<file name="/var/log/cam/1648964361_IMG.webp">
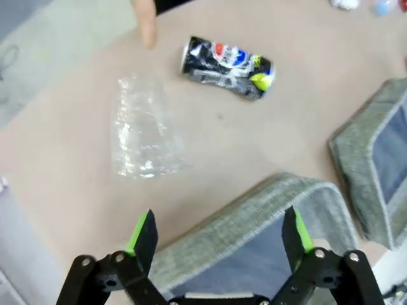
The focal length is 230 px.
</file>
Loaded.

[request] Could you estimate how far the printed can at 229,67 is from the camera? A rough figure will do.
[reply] 10 inches.
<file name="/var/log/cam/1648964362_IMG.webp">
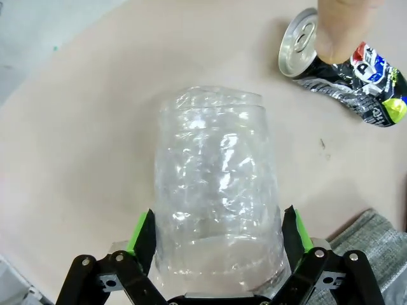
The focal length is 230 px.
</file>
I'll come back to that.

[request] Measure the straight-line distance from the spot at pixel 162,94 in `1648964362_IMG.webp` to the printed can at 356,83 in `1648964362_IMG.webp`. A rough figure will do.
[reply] 5 inches.
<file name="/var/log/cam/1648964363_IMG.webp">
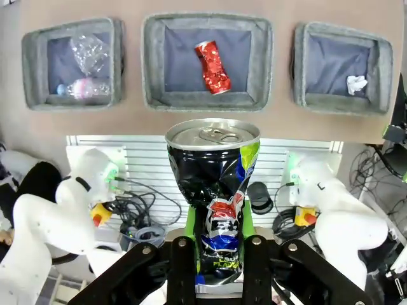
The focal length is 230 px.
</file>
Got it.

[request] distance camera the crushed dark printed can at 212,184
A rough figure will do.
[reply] 4 inches.
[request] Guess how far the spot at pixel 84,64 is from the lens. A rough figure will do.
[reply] 19 inches.
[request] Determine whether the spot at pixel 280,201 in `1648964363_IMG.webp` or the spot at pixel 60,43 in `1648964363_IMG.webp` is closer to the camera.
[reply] The spot at pixel 60,43 in `1648964363_IMG.webp`.
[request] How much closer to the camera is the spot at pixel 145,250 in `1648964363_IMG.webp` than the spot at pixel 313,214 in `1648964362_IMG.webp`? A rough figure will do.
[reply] 3 inches.
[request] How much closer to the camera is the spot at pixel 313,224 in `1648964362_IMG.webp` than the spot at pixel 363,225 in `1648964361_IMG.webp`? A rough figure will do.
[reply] 5 inches.
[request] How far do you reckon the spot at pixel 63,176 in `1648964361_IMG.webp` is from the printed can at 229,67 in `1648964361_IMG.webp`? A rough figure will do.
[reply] 10 inches.
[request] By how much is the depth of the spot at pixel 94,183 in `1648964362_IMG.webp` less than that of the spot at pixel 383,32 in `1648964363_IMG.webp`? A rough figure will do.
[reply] 13 inches.
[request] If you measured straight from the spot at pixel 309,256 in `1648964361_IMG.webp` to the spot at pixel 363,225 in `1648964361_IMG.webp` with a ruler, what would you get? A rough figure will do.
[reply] 13 inches.
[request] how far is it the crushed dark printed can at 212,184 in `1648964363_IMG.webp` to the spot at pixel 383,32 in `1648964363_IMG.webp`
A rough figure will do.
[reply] 29 inches.
